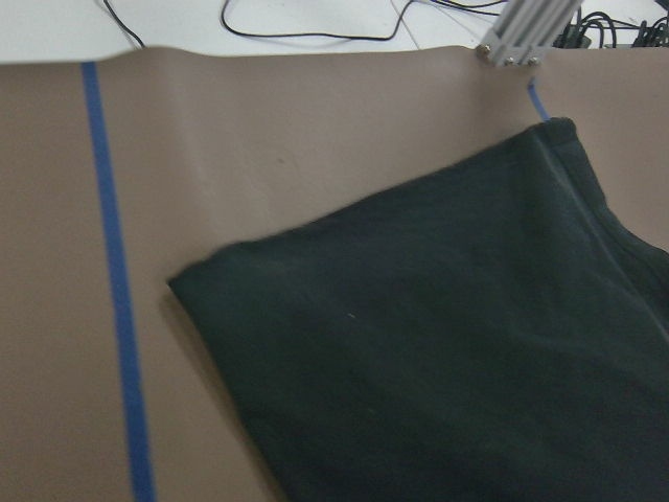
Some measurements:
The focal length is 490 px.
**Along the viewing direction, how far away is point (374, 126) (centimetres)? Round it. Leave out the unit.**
38

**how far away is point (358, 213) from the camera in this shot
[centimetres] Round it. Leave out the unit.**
33

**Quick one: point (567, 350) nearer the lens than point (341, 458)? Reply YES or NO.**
NO

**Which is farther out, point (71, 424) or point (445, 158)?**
point (445, 158)

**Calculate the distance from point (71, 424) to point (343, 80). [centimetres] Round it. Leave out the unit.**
31

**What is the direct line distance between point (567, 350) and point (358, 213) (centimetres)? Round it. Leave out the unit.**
17

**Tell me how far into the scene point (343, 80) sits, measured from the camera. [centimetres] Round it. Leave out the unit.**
40

